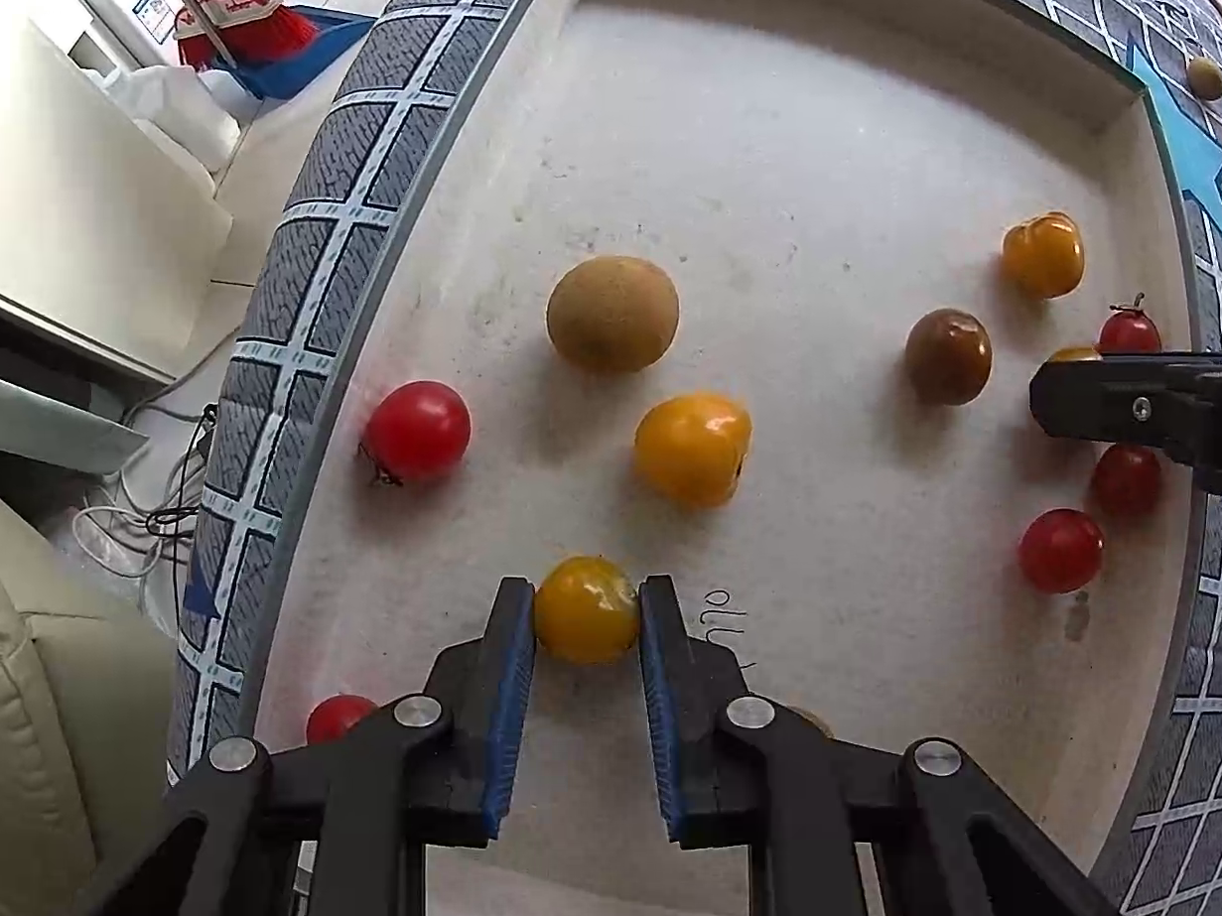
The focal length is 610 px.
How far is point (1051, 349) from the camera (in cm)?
14.0
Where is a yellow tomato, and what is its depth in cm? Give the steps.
Location: (691, 443)
Opposite edges: (674, 500), (706, 393)
Size in pixels = √((706 − 674)² + (500 − 393)²) = 112 px
Actual size ≈ 2.2 cm
Depth = focal length × actual size / size in pixels = 610 × 2.2 / 112 = 12.0 cm
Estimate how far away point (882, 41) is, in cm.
16.2
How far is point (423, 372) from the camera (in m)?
0.142
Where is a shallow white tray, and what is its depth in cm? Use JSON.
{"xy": [790, 111], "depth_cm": 15.6}
